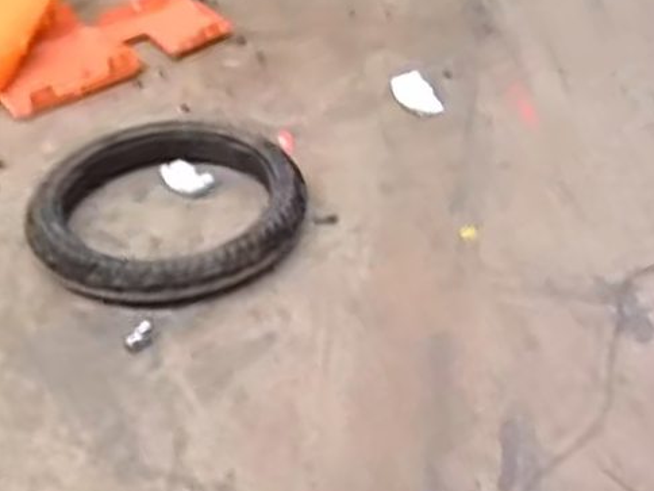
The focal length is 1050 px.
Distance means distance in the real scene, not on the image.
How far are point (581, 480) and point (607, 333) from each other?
0.22 m

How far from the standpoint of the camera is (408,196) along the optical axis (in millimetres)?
1491

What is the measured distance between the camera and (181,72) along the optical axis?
178.6 centimetres

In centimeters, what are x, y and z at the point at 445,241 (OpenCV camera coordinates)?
(16.0, -0.6, 141.1)

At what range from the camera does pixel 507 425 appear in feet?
3.83

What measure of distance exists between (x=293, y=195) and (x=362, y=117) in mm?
285

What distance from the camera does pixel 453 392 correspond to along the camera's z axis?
47.56 inches

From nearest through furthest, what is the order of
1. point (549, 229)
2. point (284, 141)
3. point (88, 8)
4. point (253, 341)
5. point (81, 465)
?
point (81, 465) < point (253, 341) < point (549, 229) < point (284, 141) < point (88, 8)

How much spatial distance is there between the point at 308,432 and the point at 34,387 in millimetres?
324

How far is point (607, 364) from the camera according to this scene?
1227 mm

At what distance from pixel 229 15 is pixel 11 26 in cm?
40.5

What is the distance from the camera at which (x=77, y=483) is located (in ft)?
3.69

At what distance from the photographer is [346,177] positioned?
152.5 centimetres

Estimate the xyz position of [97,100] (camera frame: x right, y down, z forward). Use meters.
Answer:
(-0.370, -0.235, 1.723)

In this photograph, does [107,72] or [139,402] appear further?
[107,72]

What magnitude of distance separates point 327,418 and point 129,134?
21.81 inches

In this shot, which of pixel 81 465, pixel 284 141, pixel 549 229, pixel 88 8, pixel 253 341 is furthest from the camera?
pixel 88 8

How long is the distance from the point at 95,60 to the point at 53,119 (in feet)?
0.53

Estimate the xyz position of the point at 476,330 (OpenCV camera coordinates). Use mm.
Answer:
(184, 104, 1286)

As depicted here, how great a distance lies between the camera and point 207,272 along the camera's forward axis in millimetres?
1306

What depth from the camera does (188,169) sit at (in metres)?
1.51

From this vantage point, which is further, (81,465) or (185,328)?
(185,328)

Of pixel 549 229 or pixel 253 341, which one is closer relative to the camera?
pixel 253 341
